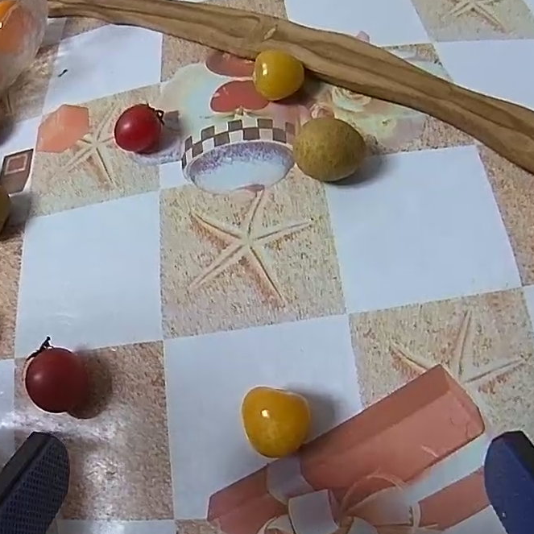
Q1. Ranked by vertical place in the image, with rank 1 nearest the top edge, which of the red cherry tomato at (136, 130) or the yellow fruit at (275, 416) has the lower-numbered rank?
A1. The red cherry tomato.

Q2. From which side of the photo should a sideways-moving cover start so that the red cherry tomato at (136, 130) stays visible longer than the yellow fruit at (275, 416), left or right?
A2. Right.

Q3. If the image's left-right axis were kept as is, which side of the yellow fruit at (275, 416) would the red cherry tomato at (136, 130) be on: right or left?
A3. Left.

